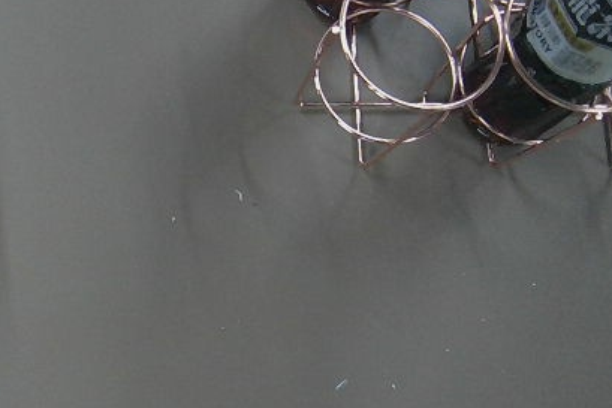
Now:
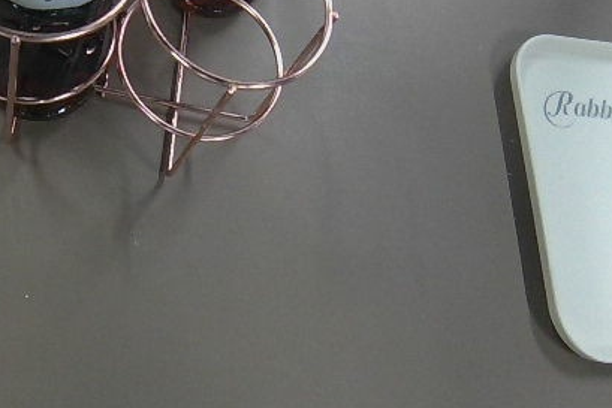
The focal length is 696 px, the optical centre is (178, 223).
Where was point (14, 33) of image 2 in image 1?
[598, 110]
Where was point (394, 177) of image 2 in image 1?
out of view
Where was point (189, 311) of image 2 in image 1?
out of view
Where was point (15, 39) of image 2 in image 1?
[599, 114]
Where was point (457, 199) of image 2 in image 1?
out of view
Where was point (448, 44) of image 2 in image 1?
out of view
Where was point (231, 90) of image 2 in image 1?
out of view
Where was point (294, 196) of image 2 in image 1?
out of view
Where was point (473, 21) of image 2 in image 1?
out of view
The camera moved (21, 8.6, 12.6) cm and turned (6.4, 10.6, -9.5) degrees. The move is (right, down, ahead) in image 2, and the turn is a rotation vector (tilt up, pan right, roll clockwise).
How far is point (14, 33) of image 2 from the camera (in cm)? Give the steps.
Same point in image 1: (598, 110)
Lens distortion: small
Corrected for the turn = (598, 110) rotated by (-6.4, -10.6, 9.5) degrees = (442, 249)
Parallax in x = 442 - 14 = 428 px
Pixels from centre = 442 - 178 = 264 px
Depth = (focal length × move right - pixels from centre × move ahead) / parallax = (696 × 21 - 264 × 12.6) / 428 = (14616 - 3326.4) / 428 = 11289.6 / 428 = 26.4 cm
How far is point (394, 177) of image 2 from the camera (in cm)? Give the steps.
Same point in image 1: out of view, so can't triangulate
Estimated depth ≈ 42.9 cm
